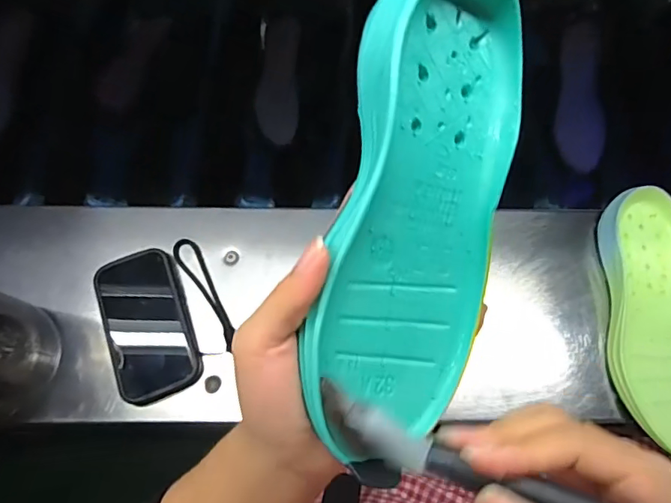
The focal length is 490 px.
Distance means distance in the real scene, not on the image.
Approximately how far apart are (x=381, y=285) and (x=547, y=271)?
1.250ft

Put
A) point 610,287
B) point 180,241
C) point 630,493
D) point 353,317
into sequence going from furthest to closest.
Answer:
point 180,241 > point 610,287 > point 353,317 > point 630,493

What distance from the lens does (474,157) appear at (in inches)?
9.24

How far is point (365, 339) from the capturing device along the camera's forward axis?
226mm

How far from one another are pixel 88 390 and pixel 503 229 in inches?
18.28

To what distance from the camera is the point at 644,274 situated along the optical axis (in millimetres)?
495

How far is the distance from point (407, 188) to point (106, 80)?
0.598m

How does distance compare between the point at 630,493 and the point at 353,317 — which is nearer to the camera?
the point at 630,493

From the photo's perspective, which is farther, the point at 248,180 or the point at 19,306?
the point at 248,180

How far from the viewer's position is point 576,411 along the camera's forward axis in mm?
481

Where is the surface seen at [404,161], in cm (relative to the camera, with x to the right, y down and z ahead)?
(3.2, -4.0, 21.9)

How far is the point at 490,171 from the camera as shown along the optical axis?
0.234m

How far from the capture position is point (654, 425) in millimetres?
435

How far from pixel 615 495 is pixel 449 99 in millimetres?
179

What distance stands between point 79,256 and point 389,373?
0.498 meters

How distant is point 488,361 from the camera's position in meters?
0.507

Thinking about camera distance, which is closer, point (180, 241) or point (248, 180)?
point (180, 241)

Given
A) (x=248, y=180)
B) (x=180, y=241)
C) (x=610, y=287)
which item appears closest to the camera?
(x=610, y=287)

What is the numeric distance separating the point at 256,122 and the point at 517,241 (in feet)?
1.226

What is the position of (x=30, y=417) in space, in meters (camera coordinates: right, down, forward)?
(-0.290, 0.162, 0.528)

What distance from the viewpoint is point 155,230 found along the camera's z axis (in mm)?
616

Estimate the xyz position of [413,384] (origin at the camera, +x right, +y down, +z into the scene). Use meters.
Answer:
(0.039, 0.064, 0.236)

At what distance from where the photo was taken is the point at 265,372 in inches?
8.21
